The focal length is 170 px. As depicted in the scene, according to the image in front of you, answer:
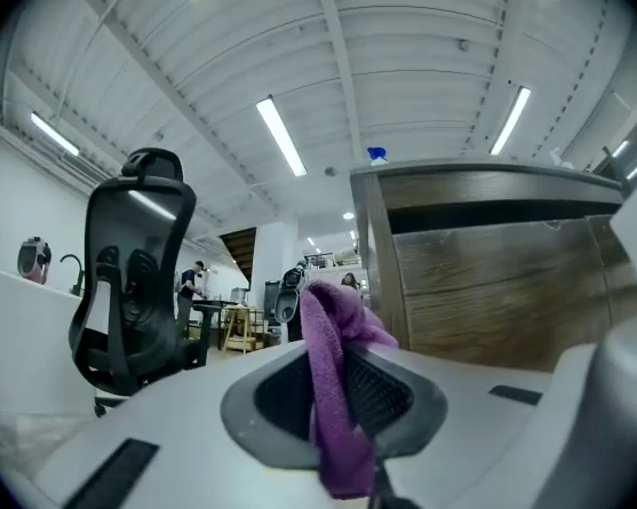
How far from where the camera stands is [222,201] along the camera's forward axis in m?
3.420

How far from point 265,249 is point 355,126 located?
9.506 ft

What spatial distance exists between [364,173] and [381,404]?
0.223 metres

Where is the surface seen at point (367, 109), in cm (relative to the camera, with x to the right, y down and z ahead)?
(61.3, -185.4, 177.3)

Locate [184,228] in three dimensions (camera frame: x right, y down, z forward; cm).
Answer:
(-45.0, -8.9, 49.9)

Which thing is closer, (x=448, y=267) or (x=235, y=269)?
(x=448, y=267)

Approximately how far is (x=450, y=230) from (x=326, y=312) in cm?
15.7

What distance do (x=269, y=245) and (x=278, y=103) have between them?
270.6cm

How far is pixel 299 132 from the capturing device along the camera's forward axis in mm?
2108

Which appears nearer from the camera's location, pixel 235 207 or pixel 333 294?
pixel 333 294

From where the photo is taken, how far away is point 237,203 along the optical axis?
350.9cm

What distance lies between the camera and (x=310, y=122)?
1982mm

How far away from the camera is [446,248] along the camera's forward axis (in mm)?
150

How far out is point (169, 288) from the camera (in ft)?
1.540

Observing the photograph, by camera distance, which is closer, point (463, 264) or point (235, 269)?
point (463, 264)

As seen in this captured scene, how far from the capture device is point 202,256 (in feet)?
14.406

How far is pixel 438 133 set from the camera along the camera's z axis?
195.4cm

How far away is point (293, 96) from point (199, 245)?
4.332 metres

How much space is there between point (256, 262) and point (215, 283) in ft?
5.129

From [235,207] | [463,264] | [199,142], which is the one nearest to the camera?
[463,264]

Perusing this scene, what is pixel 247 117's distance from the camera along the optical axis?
182.1 centimetres

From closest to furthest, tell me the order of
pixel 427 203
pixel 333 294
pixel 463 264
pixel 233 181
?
pixel 333 294, pixel 463 264, pixel 427 203, pixel 233 181

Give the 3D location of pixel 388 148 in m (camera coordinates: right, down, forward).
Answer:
(1.076, -1.664, 2.335)
